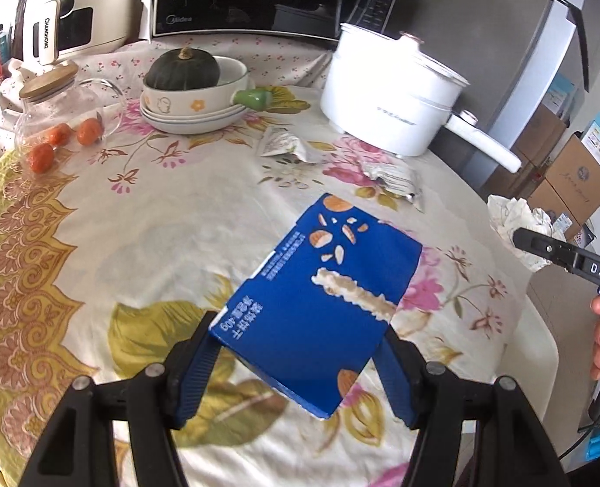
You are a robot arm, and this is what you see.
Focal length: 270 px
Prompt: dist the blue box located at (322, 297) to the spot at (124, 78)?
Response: Approximately 473 mm.

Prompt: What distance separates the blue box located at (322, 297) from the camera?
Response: Approximately 102 mm.

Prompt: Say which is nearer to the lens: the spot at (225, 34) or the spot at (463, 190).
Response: The spot at (225, 34).

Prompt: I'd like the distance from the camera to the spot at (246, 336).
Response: Approximately 91 mm.

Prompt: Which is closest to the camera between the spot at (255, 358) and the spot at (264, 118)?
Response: The spot at (255, 358).

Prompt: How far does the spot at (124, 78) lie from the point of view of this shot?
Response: Approximately 313 mm.

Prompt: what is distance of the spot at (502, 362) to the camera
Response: Approximately 217 mm.

